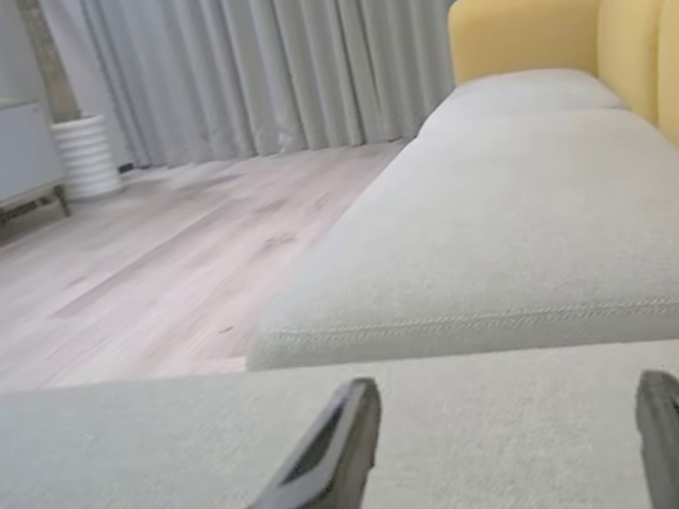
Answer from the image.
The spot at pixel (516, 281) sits 56.3 cm from the camera.
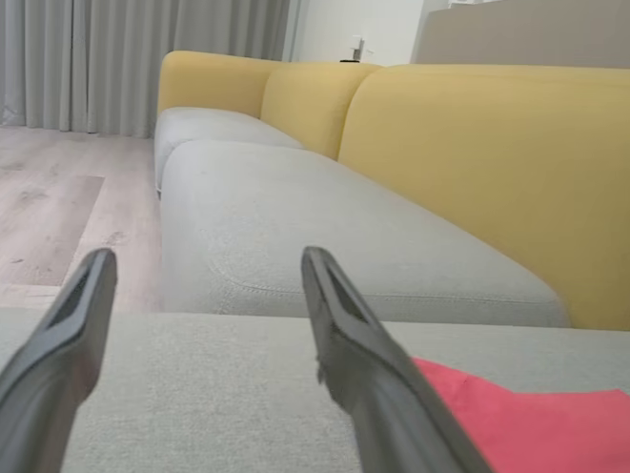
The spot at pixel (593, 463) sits 26.7 cm from the camera.
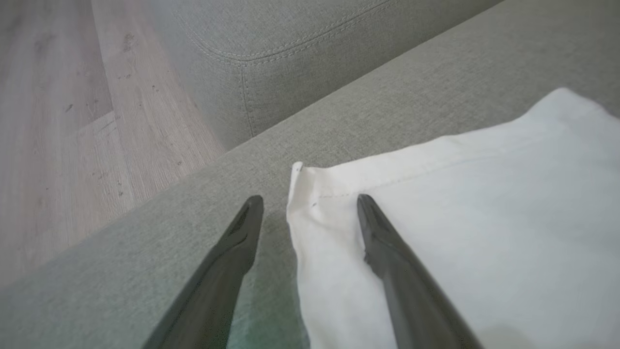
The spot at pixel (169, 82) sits 73.9 cm from the camera.
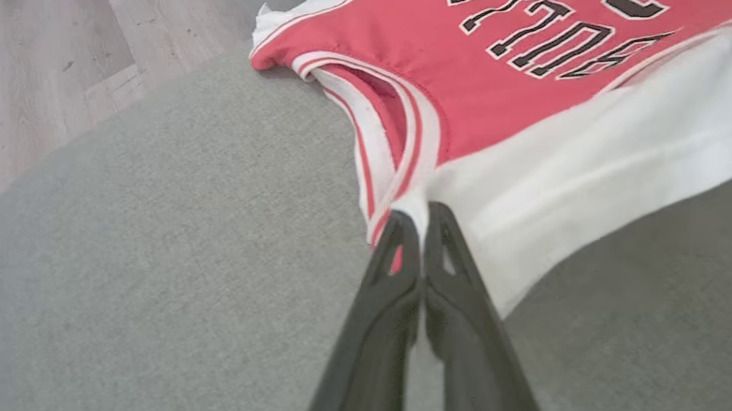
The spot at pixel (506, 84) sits 25.1 cm from the camera.
